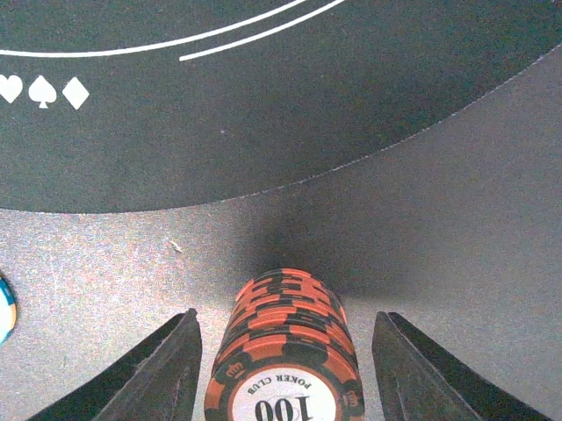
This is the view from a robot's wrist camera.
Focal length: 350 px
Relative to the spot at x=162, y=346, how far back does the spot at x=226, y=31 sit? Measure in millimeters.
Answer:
33
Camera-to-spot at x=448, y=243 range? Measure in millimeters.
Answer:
120
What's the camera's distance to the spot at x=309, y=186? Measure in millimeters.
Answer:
116
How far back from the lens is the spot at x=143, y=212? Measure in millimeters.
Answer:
119
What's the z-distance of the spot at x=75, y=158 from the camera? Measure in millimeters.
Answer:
113
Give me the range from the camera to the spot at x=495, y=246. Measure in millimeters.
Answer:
121
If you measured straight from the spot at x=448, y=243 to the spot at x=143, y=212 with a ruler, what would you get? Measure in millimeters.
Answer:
107
